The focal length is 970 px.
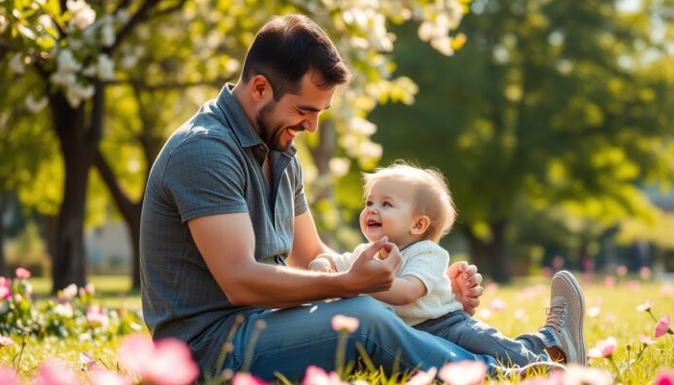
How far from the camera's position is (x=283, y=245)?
13.1 feet

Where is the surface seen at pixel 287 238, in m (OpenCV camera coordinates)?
(-0.21, 0.19, 4.10)

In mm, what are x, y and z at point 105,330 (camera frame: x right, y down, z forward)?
(-1505, 897, 6318)

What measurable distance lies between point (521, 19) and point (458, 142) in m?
4.08

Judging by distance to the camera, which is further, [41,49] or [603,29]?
[603,29]

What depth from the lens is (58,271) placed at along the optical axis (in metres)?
11.7

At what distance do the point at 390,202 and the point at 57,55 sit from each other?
14.5 ft

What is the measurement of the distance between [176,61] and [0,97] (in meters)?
4.15

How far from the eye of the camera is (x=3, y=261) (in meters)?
29.6

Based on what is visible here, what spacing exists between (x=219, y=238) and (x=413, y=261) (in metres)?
1.01

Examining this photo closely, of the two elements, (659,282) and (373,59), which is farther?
(659,282)

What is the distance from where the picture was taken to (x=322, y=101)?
3.84 m

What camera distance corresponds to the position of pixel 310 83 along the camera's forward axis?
377 centimetres

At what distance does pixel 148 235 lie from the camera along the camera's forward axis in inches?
147

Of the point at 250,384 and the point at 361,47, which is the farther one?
the point at 361,47

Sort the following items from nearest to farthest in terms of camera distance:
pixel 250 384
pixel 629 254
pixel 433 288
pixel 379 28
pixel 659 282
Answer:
pixel 250 384 → pixel 433 288 → pixel 379 28 → pixel 659 282 → pixel 629 254

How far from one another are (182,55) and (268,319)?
11.7 metres

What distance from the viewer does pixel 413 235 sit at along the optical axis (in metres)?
4.28

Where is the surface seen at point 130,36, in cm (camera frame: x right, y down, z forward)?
(-274, -206, 1289)

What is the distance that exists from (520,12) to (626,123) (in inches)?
176

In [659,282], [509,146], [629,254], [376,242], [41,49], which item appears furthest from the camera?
[629,254]

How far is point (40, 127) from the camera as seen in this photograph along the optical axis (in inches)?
728

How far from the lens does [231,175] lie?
3.54m
